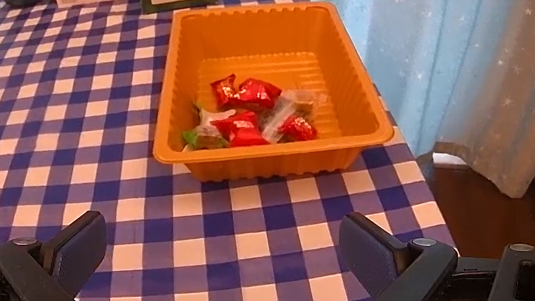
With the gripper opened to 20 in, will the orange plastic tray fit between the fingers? Yes
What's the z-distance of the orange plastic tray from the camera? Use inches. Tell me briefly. Roughly 23.4 in from the viewpoint.
